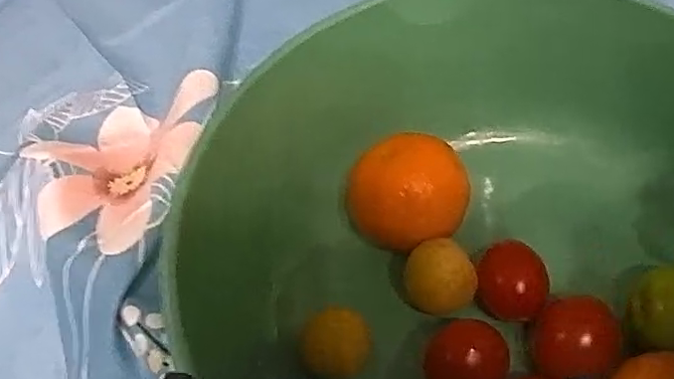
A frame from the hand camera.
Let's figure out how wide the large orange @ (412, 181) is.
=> Approximately 4.5 cm
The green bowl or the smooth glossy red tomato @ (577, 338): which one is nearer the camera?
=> The smooth glossy red tomato
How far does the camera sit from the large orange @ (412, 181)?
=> Approximately 21.6 cm
